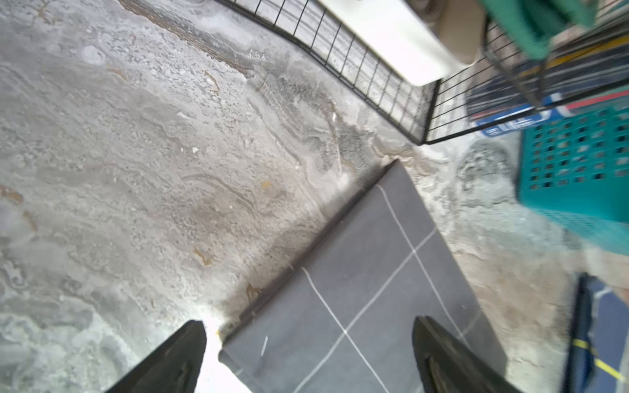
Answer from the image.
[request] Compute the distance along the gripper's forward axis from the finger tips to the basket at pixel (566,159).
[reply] ~0.170 metres
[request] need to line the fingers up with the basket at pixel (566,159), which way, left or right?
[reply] right
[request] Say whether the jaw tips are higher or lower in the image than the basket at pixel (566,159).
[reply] lower
